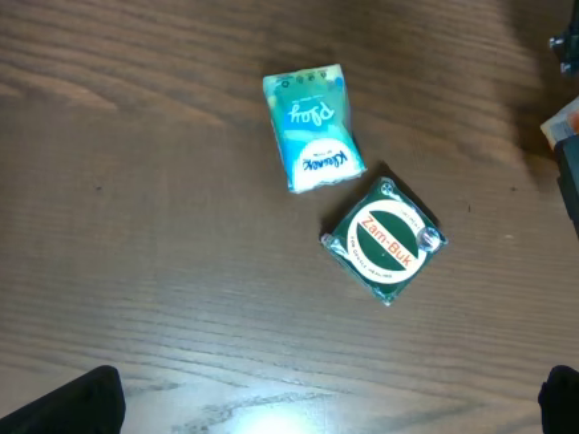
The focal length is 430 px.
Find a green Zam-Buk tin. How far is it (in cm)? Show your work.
Pixel: (384, 243)
Opposite edges: (353, 273), (417, 207)
Size in the image = √((417 - 353)² + (273 - 207)²) = 92 px
True size ≈ 6.2 cm
Distance from the camera = focal length · true size / size in the image = 430 · 6.2 / 92 = 29.0 cm
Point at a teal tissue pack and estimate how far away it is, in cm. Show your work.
Pixel: (307, 92)
Opposite edges: (300, 70), (329, 183)
Size in the image = √((329 - 300)² + (183 - 70)²) = 117 px
True size ≈ 7.4 cm
Distance from the camera = focal length · true size / size in the image = 430 · 7.4 / 117 = 27.2 cm
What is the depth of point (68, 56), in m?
0.288
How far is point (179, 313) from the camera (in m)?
0.297
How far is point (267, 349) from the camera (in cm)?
30.5
